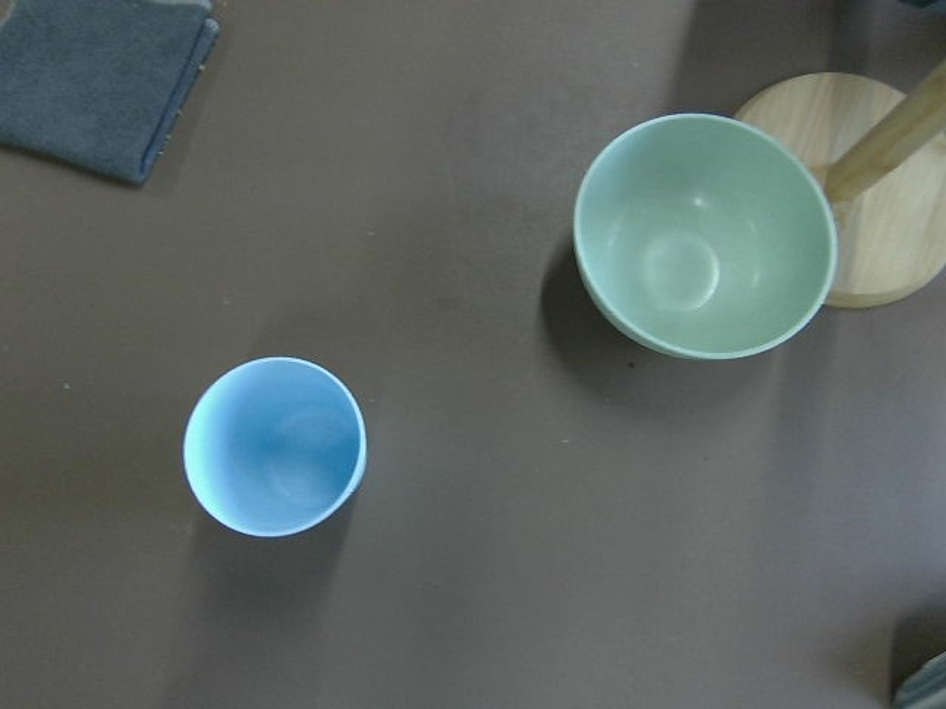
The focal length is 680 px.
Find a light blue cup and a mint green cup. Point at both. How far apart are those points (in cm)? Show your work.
Light blue cup: at (274, 439), depth: about 37.3 cm
Mint green cup: at (707, 240), depth: about 39.8 cm
Difference across the image: about 27.0 cm
Depth difference = 39.8 - 37.3 = 2.5 cm
Distance = sqrt(difference across the image^2 + depth difference^2) = sqrt(27.0^2 + 2.5^2) = 27.1 cm
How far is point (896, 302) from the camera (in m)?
0.404
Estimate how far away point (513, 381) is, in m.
0.387
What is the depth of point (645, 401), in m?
0.386
